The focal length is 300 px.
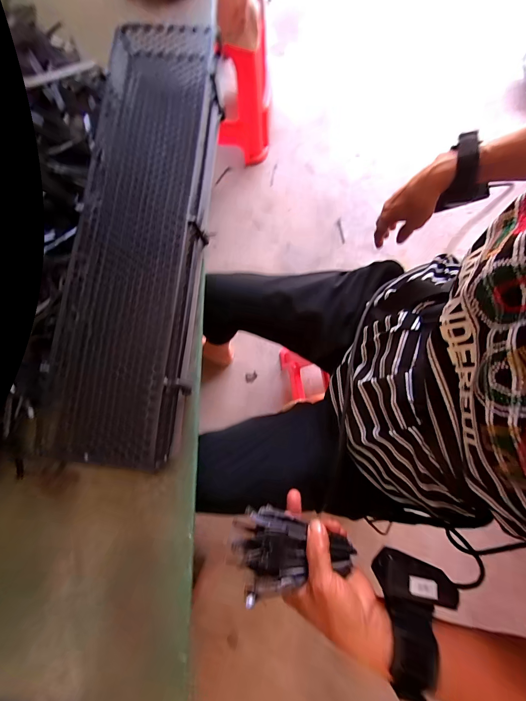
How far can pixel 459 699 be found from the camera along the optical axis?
23.3 centimetres

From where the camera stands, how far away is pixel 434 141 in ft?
4.628

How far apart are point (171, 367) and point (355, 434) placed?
245 mm

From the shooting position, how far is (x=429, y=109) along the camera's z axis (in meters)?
1.245

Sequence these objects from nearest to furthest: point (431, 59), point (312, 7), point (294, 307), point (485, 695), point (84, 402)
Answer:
1. point (485, 695)
2. point (84, 402)
3. point (294, 307)
4. point (312, 7)
5. point (431, 59)

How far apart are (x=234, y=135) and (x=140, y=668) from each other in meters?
1.262

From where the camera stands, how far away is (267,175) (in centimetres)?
108.1

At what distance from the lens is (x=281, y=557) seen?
28.0 cm

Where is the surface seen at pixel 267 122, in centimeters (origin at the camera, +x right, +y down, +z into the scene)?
(1.4, -75.2, 98.7)

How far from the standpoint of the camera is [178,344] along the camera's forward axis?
1.272 feet

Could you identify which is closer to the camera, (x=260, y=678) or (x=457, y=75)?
(x=260, y=678)

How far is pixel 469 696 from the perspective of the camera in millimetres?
232

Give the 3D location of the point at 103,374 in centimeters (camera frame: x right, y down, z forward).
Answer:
(-18.8, 2.8, 35.2)

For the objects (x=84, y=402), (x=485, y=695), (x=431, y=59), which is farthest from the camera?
(x=431, y=59)

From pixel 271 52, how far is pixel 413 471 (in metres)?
1.406

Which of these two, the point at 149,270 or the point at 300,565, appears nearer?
the point at 300,565

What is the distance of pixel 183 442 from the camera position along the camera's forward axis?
0.416m

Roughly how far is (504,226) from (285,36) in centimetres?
122.4

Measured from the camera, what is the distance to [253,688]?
2.736ft

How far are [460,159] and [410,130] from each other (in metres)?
1.284

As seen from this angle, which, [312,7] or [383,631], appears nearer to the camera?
[383,631]

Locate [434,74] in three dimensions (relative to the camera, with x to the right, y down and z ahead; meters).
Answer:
(0.633, -1.018, 1.103)

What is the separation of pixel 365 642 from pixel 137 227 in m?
0.489
